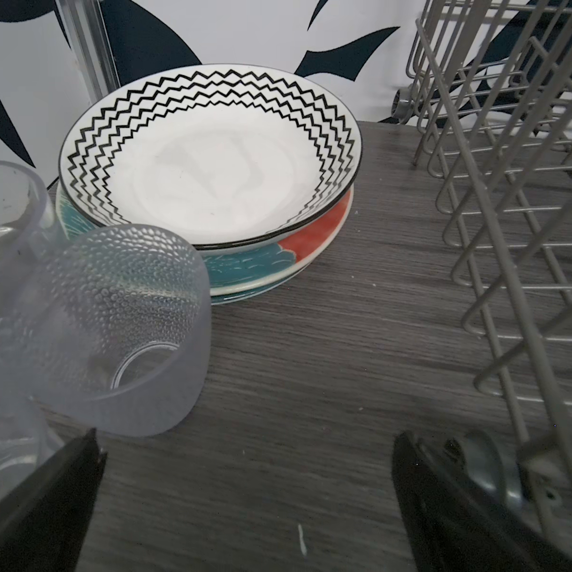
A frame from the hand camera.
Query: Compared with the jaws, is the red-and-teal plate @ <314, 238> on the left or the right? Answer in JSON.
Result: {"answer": "right"}
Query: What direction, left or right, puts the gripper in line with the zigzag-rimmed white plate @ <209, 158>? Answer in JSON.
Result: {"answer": "left"}
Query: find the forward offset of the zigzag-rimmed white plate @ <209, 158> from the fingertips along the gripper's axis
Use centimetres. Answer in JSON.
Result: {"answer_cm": 22}
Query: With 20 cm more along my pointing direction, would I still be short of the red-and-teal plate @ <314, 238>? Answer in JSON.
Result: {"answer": false}
